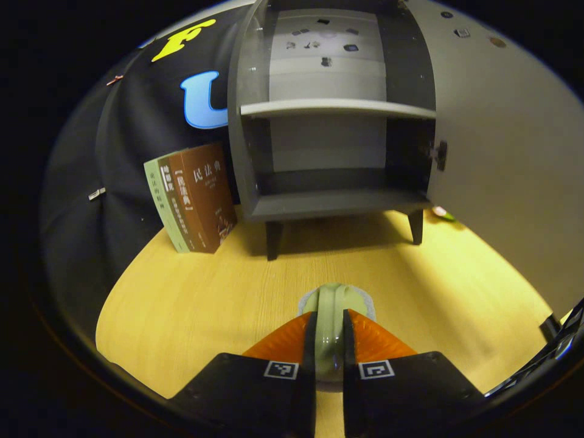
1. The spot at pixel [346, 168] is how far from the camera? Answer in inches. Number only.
20.6
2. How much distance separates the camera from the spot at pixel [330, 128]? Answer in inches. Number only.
19.0
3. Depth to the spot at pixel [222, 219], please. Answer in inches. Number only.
19.7
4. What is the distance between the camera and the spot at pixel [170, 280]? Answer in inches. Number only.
14.3
